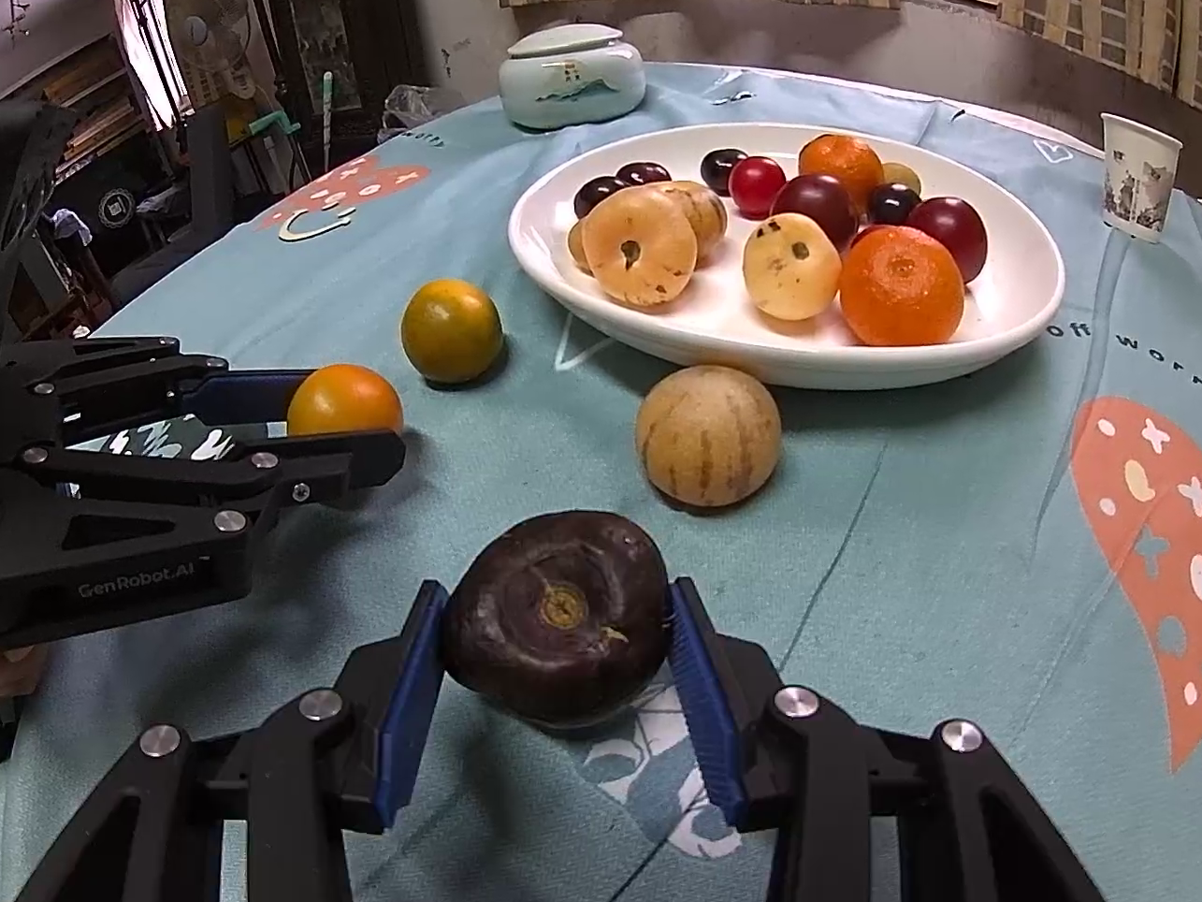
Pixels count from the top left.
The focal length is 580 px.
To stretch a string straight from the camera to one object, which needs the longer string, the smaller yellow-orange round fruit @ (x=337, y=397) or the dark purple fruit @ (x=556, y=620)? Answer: The smaller yellow-orange round fruit.
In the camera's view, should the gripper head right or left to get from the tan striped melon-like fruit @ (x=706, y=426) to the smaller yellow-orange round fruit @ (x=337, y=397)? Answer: Left.
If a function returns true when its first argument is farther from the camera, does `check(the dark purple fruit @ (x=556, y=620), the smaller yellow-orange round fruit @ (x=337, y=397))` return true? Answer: No.
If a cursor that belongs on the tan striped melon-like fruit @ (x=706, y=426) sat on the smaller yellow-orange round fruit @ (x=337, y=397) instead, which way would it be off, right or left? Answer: Left.
